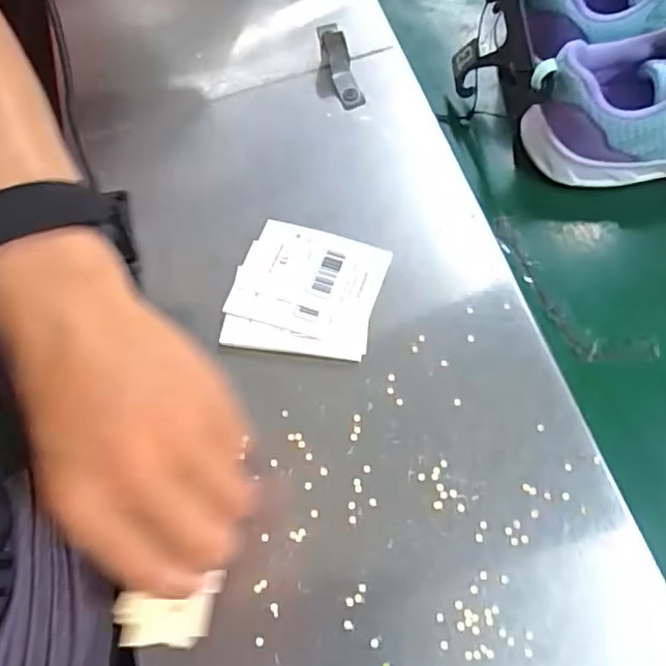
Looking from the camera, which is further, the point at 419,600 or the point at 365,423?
the point at 365,423

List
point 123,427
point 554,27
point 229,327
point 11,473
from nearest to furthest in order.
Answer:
point 123,427 → point 11,473 → point 229,327 → point 554,27

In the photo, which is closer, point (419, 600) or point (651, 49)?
point (419, 600)

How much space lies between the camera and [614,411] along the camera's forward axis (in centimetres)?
34.8

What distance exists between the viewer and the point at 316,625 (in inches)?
11.70

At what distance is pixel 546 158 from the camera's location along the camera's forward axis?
38.9cm

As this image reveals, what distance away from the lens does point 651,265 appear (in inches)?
15.17

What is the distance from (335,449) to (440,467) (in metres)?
0.052

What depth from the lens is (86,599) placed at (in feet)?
0.992

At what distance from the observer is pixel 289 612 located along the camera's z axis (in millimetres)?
300

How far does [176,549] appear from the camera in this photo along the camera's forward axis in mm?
231

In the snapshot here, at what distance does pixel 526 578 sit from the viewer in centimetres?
30.0

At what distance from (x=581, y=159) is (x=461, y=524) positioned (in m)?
0.227

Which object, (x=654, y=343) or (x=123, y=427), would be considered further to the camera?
(x=654, y=343)

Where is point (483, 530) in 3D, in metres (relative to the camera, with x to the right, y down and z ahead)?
(0.070, 0.092, 0.308)

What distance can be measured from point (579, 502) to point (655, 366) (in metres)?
0.100

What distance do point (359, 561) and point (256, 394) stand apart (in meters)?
0.097

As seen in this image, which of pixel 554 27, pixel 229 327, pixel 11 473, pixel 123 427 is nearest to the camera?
pixel 123 427

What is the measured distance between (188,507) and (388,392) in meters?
0.138

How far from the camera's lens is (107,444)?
0.711 feet

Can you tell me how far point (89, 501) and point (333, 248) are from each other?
200 millimetres

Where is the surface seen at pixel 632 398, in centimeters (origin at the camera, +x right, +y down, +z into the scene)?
(16.1, 3.5, 35.2)

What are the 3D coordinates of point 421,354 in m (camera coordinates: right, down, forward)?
(0.047, 0.011, 0.343)
